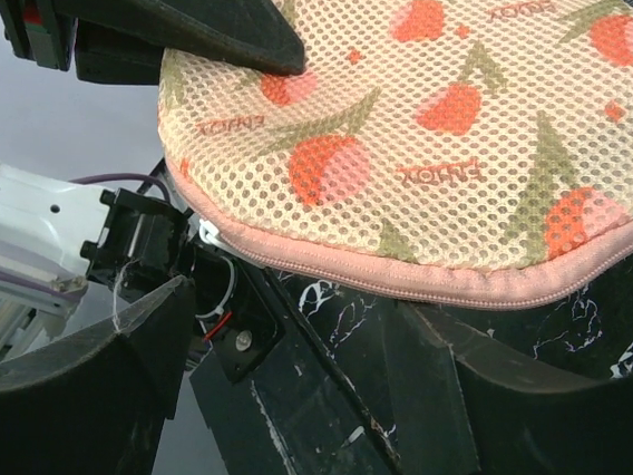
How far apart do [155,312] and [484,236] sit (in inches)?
3.18

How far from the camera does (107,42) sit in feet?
0.54

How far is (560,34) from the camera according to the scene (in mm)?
150

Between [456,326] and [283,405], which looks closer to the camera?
[456,326]

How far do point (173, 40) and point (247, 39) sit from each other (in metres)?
0.02

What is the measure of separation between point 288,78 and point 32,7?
0.08 metres

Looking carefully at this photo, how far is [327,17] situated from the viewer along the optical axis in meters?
0.17

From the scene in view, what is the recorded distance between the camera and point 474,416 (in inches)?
2.67

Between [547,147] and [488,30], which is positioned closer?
[547,147]

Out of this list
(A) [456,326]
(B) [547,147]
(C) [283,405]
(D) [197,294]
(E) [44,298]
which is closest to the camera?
(A) [456,326]

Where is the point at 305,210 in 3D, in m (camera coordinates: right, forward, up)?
(-0.003, 0.125, 0.007)

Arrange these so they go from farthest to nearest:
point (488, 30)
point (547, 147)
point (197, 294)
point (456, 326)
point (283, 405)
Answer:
point (197, 294) > point (283, 405) > point (488, 30) > point (547, 147) > point (456, 326)

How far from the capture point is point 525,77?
0.14 meters

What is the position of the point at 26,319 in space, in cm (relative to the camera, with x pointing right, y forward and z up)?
(-50.5, 82.8, -14.2)

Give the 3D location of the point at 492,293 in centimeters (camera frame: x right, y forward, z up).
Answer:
(4.2, 11.5, -1.3)

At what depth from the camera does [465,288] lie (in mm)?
115

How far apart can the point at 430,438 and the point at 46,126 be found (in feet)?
2.19

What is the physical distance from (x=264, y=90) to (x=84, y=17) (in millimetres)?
58

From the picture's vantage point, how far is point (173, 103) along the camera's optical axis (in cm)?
15.1

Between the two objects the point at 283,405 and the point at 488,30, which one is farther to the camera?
the point at 283,405

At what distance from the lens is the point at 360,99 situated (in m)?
0.15

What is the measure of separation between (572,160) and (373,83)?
65mm

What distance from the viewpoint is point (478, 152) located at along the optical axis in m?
0.13
